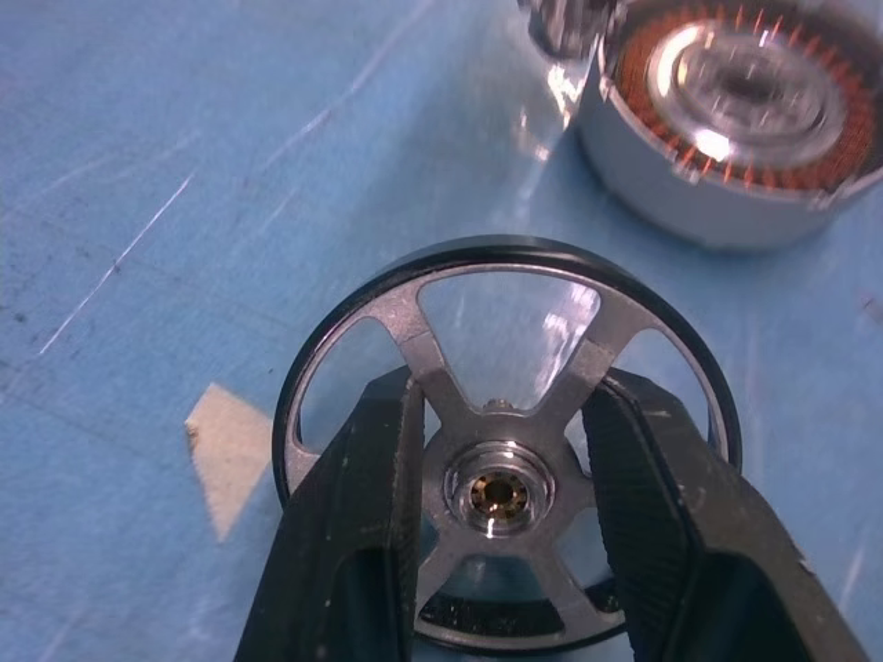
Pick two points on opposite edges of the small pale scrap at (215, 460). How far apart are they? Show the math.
Actual size: about 1.9 cm
Endpoints: (189, 445), (255, 484)
Size in the image = sqrt((255 - 189)^2 + (484 - 445)^2) = 77 px
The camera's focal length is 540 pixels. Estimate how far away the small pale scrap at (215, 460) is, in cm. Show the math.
Distance from the camera = focal length * actual size / size in the image = 540 * 1.9 / 77 = 13.3 cm
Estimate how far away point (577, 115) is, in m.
0.177
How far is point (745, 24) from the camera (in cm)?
16.7
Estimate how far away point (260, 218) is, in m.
0.157
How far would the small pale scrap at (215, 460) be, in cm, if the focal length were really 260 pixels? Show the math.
Distance from the camera = focal length * actual size / size in the image = 260 * 1.9 / 77 = 6.4 cm
